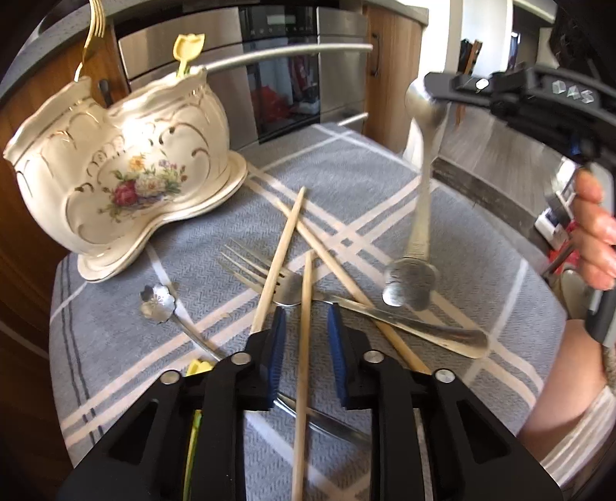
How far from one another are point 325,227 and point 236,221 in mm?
71

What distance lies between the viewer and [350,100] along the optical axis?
21.97 inches

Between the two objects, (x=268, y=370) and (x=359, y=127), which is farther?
(x=359, y=127)

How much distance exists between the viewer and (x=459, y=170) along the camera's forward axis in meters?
1.11

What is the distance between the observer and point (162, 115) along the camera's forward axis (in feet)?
0.35

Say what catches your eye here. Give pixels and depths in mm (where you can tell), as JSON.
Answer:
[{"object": "yellow utensil", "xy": [194, 365], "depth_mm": 117}, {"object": "grey plaid cloth", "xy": [115, 365]}, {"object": "cream two-pot ceramic holder", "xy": [127, 169], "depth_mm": 113}, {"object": "metal spoon", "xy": [421, 200]}, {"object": "small flower-headed spoon", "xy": [158, 303], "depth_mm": 137}, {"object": "gold fork", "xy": [92, 23]}]

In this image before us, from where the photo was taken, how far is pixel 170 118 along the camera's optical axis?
0.11 meters

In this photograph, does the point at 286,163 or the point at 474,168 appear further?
the point at 474,168

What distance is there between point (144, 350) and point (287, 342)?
10.0 centimetres

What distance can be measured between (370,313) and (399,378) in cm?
6.6

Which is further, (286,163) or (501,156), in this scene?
(501,156)

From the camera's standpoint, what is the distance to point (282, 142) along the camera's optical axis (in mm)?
262

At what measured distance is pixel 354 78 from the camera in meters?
0.51

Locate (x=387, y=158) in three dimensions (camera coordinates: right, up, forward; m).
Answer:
(0.086, 0.104, 0.232)

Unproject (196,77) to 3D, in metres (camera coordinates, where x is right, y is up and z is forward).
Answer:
(-0.072, 0.114, 0.108)

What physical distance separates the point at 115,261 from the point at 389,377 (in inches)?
7.54

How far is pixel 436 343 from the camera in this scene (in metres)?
0.12

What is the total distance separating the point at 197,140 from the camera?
0.13 meters
